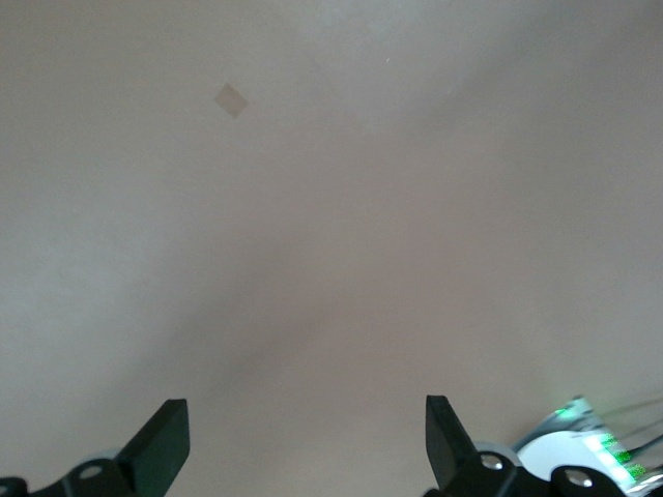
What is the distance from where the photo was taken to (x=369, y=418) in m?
0.57

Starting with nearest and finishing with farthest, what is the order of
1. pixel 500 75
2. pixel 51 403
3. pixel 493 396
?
pixel 500 75 < pixel 51 403 < pixel 493 396

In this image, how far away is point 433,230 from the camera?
0.51 meters

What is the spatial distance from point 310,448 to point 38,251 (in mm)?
432

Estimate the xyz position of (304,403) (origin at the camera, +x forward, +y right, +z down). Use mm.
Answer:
(553, -42, 207)

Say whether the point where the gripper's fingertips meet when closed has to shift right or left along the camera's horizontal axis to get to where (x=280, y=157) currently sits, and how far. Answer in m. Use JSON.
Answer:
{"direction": "left", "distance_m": 0.051}

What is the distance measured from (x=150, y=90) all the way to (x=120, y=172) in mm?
94

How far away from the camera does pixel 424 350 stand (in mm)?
555

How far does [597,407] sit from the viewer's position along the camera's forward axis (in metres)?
0.63

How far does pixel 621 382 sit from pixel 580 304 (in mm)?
171

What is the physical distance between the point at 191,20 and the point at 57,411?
496 millimetres

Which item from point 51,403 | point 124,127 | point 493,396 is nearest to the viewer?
point 124,127

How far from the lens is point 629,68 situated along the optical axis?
0.48 metres

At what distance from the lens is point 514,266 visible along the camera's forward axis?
0.54m

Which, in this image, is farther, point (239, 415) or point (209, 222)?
point (239, 415)

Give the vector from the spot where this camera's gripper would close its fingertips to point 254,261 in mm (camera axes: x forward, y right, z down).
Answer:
(321, -87, -52)

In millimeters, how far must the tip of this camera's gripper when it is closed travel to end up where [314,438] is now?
456

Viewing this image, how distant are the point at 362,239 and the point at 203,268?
19.4 centimetres

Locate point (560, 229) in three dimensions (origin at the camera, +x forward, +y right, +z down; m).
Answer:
(0.529, 0.300, -0.031)

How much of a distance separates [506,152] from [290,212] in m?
0.27

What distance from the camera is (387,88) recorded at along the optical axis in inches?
17.63

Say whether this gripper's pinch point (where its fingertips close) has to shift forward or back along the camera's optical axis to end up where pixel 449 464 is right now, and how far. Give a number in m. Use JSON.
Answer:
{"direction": "back", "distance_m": 0.046}

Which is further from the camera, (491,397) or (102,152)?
(491,397)

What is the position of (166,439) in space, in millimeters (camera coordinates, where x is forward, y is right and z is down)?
(130, -55, 61)

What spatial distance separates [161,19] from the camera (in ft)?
1.31

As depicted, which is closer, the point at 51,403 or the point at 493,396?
the point at 51,403

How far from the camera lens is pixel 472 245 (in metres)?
0.52
